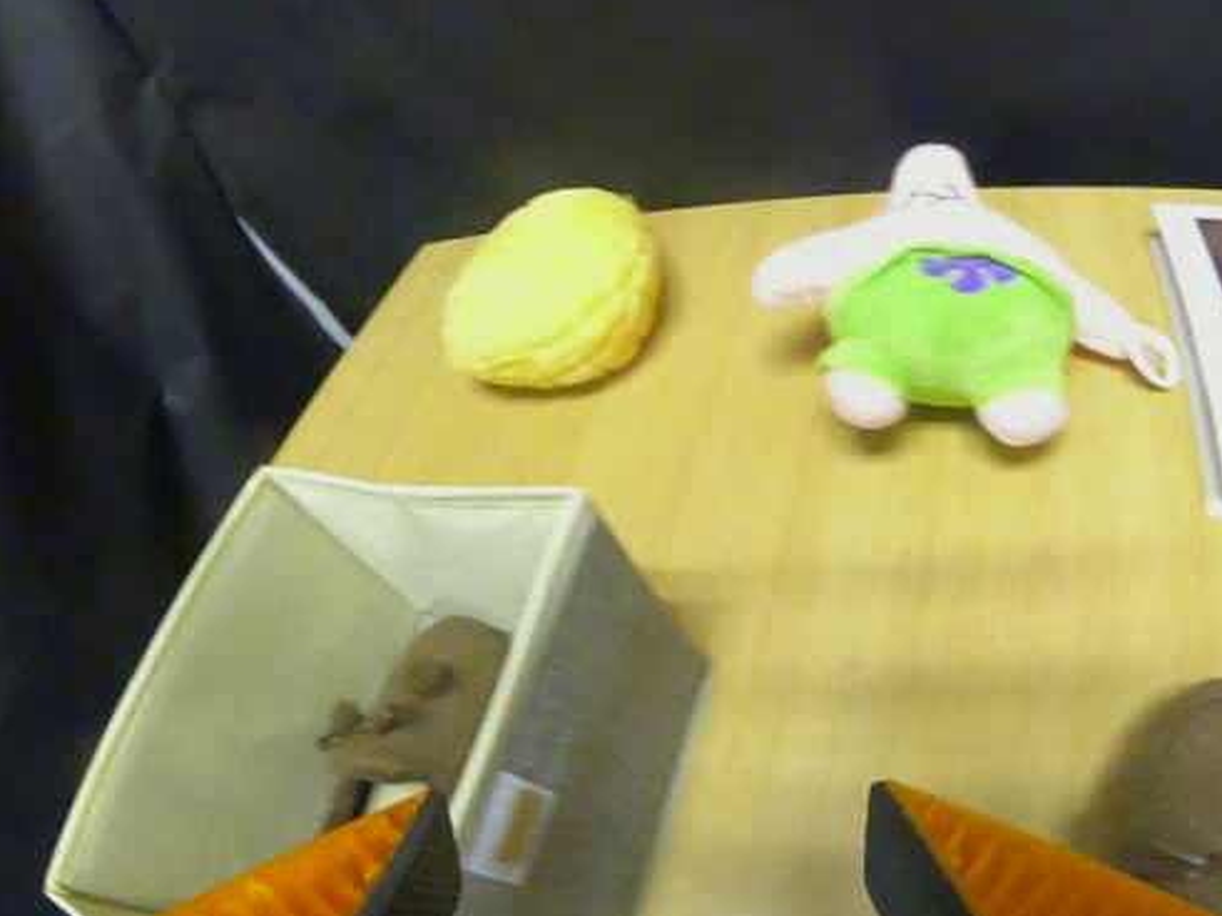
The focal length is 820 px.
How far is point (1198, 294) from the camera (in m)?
0.425
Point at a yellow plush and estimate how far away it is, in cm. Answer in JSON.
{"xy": [561, 282], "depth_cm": 53.2}
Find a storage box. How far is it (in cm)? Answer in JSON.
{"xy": [339, 563], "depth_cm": 39.8}
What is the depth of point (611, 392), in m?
0.587
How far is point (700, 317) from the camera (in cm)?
60.9
